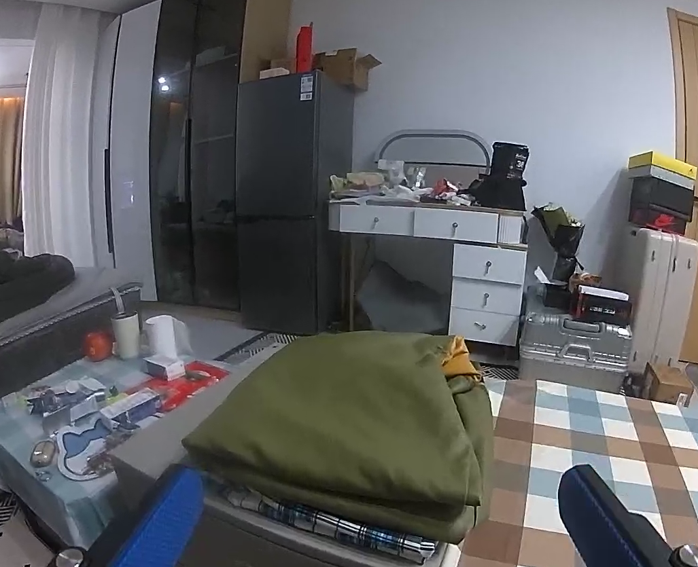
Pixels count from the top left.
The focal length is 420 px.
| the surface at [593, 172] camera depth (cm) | 187 |
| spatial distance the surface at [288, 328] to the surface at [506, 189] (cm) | 131 |
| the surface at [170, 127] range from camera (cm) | 238 |
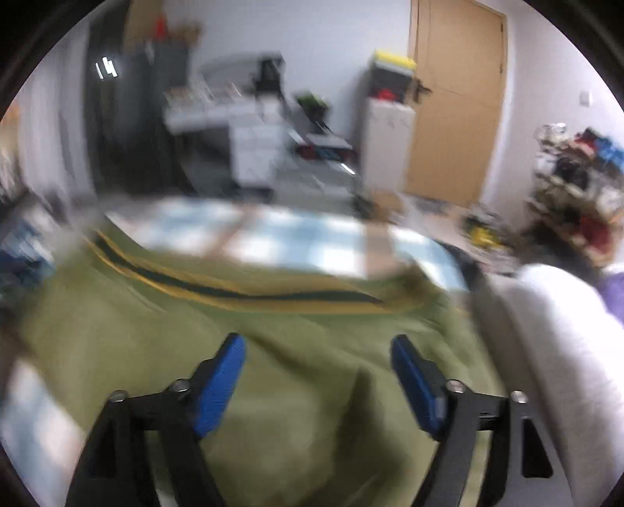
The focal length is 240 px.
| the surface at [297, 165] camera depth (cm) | 124 |
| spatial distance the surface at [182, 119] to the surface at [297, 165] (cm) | 99 |
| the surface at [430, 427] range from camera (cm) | 6 |
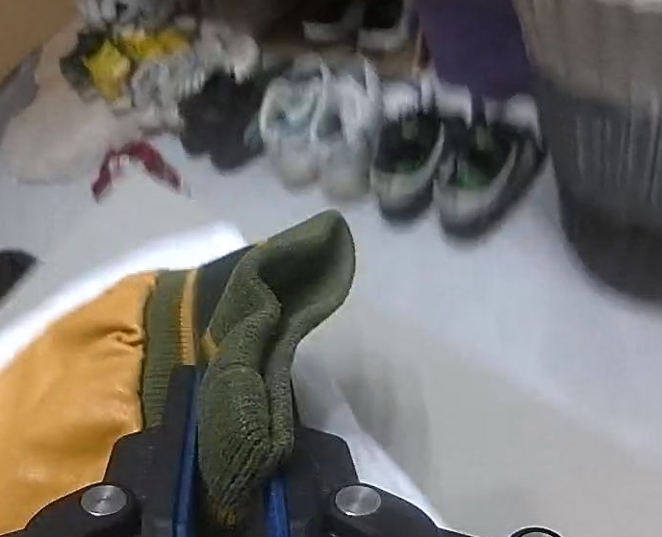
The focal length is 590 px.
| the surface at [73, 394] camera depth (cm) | 17 |
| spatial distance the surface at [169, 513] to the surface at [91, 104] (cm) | 151 |
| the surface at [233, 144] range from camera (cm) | 104 |
